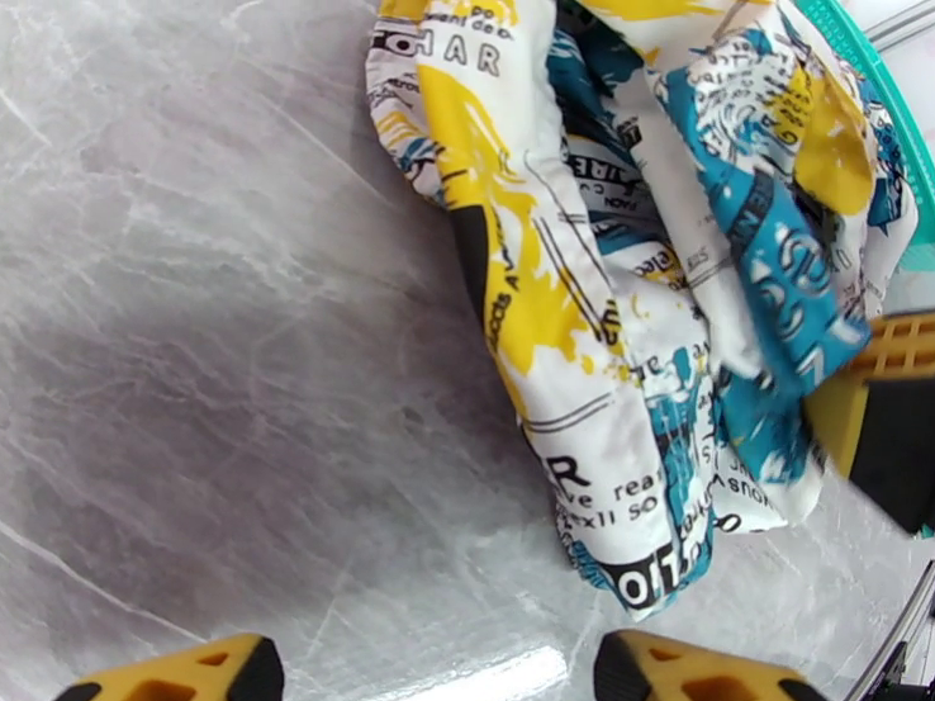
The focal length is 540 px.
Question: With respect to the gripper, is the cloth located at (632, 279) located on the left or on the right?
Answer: right

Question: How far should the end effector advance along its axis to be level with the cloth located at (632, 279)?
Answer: 0.07 m

